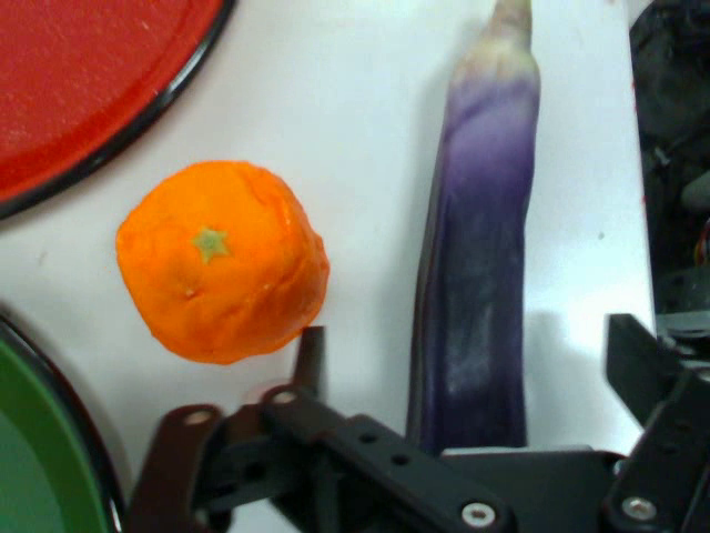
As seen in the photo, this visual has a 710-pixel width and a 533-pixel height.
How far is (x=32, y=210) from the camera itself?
0.790 ft

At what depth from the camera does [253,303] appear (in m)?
0.19

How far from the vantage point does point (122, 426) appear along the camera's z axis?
234 millimetres

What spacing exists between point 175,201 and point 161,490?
0.333 feet

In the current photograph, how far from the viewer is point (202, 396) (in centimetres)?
23.3

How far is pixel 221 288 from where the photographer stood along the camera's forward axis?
7.49 inches

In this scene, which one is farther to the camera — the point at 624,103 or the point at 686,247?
the point at 686,247

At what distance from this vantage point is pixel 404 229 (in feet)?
0.77

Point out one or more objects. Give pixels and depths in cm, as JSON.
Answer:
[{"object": "orange", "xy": [221, 262], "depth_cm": 18.9}, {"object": "eggplant", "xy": [476, 279], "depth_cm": 21.4}]

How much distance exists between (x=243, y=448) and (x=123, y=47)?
0.17 metres

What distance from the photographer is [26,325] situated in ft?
0.78

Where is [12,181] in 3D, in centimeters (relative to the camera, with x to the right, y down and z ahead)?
(-11.6, -2.8, 22.9)

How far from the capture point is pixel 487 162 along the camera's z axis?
217 millimetres

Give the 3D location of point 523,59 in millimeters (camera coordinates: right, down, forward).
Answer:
(55, -68, 222)

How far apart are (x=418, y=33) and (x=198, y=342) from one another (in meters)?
0.13
